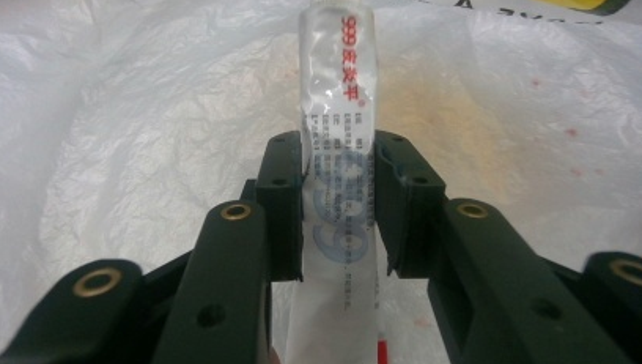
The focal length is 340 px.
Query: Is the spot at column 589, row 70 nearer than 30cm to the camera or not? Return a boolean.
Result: True
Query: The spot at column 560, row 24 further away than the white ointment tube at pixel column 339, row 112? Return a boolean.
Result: True
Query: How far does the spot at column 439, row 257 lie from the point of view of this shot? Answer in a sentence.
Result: The spot at column 439, row 257 appears at a camera distance of 7.8cm.
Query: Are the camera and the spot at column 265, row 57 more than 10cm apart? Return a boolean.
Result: True
